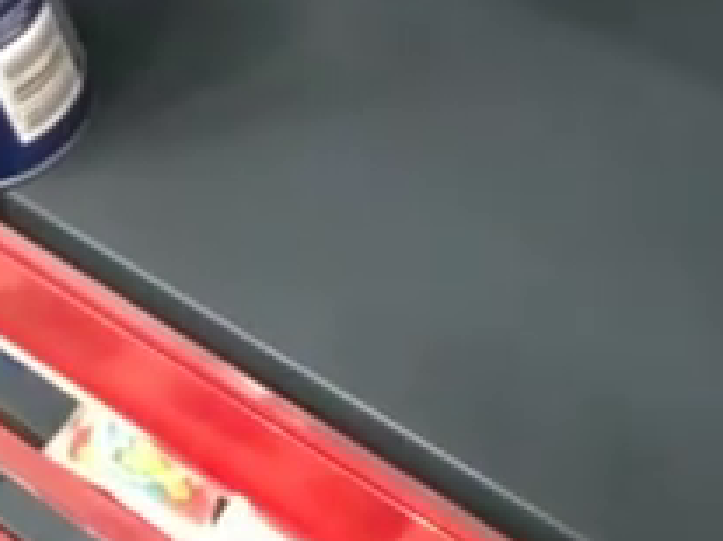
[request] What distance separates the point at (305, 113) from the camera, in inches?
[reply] Roughly 12.7 inches from the viewpoint.
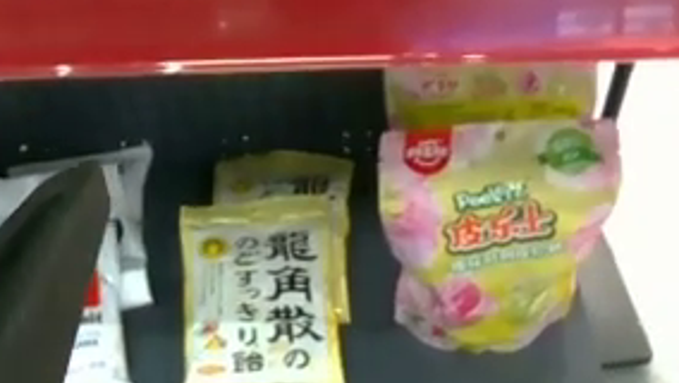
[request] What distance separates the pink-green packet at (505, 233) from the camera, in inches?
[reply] Roughly 22.7 inches from the viewpoint.
